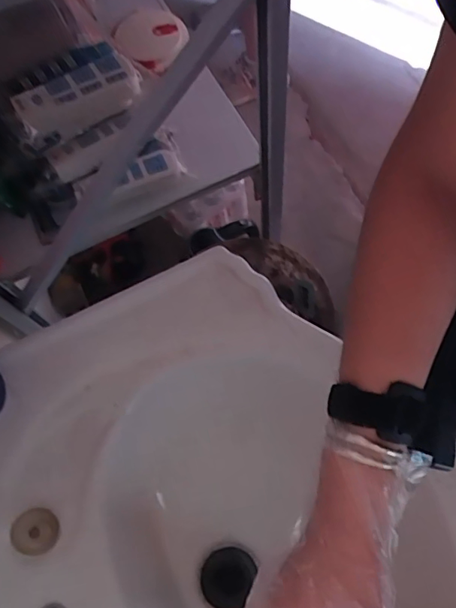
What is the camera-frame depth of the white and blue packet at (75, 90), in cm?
80.5
